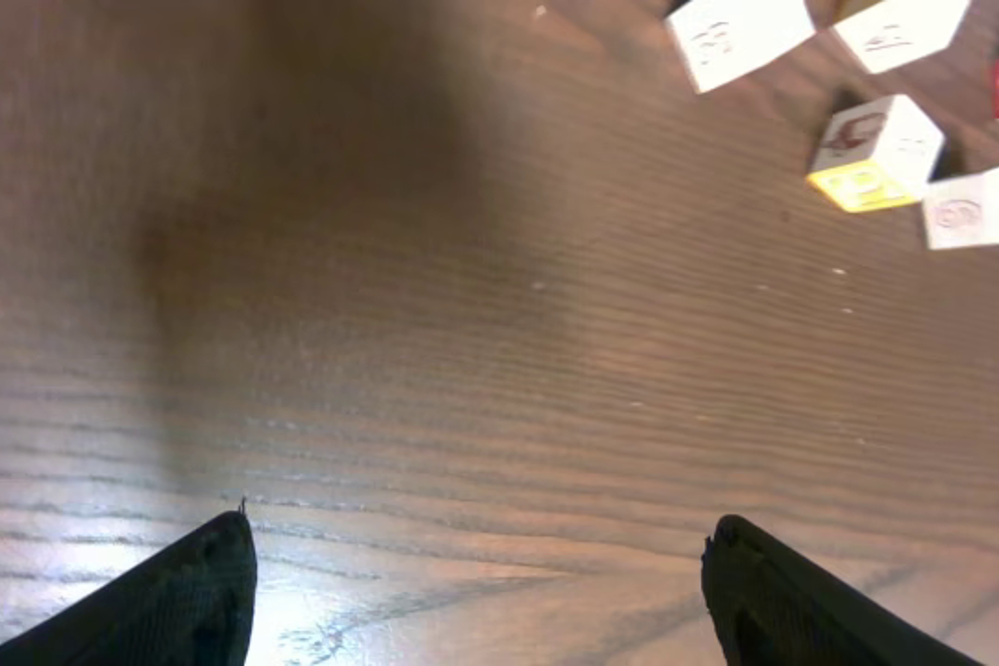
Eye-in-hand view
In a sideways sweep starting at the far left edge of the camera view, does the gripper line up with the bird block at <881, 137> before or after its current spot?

after

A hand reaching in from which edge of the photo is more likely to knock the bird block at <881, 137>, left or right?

right

